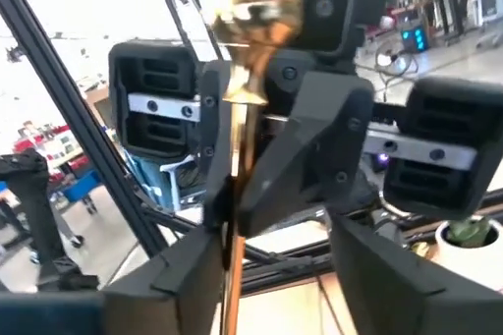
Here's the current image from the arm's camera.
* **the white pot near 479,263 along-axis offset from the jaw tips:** 241mm
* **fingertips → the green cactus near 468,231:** 420mm
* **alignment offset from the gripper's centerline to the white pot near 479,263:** 279mm right; 192mm down
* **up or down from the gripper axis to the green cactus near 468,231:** down
